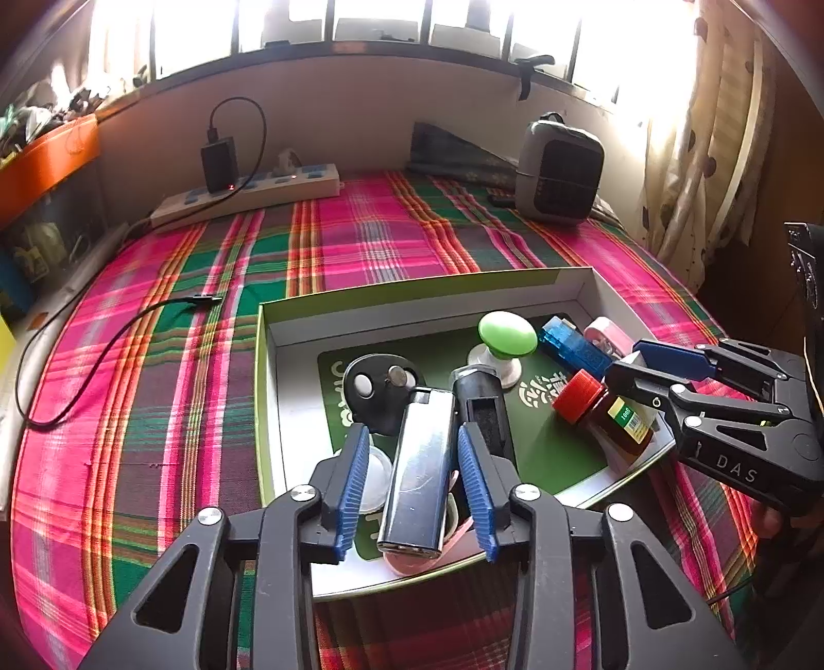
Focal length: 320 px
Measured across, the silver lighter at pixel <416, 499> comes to 0.021 m.
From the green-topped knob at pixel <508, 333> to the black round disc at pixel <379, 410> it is 0.079 m.
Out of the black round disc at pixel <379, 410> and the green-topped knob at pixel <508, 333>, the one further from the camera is the green-topped knob.
